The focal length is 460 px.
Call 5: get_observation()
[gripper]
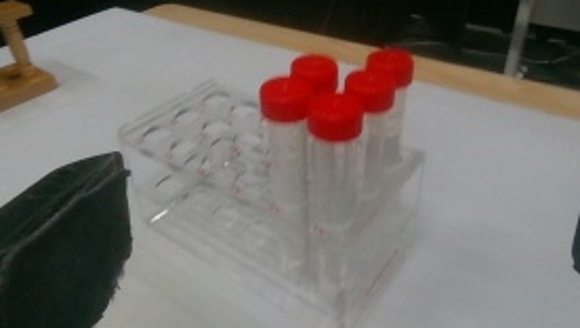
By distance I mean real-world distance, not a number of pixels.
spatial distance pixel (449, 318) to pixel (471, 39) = 209.5 centimeters
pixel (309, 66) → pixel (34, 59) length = 46.7 centimeters
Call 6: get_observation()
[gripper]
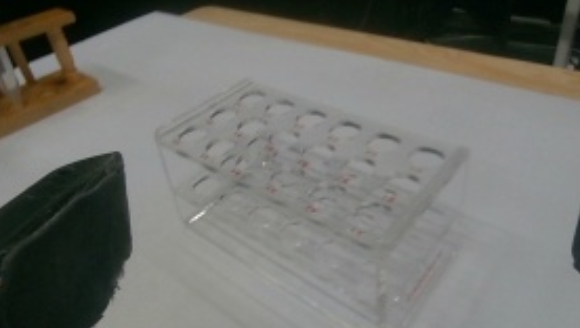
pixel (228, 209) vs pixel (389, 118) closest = Pixel (228, 209)
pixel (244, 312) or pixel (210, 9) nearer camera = Pixel (244, 312)
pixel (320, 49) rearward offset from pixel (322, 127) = 25.9 centimeters
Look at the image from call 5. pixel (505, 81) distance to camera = 47.9 centimeters
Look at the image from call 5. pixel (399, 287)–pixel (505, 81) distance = 32.3 centimeters
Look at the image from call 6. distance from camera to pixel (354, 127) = 25.5 centimeters
